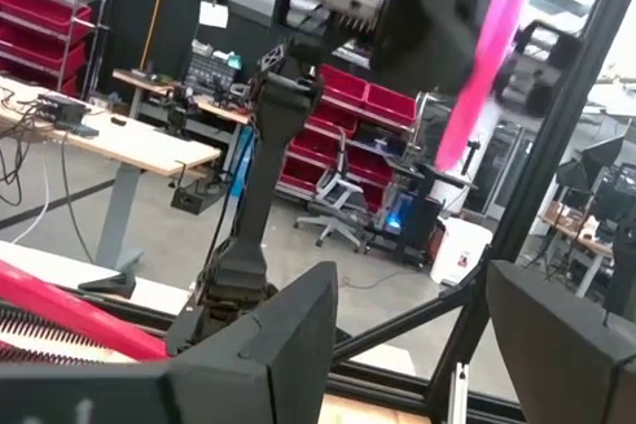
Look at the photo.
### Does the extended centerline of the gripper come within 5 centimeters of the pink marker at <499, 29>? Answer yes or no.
No.

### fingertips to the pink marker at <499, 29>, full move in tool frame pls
Right by 3.7 centimeters, then up by 6.6 centimeters, then forward by 8.1 centimeters.

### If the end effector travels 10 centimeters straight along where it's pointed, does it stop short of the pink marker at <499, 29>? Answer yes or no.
No.

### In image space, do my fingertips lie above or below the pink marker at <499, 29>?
Below.

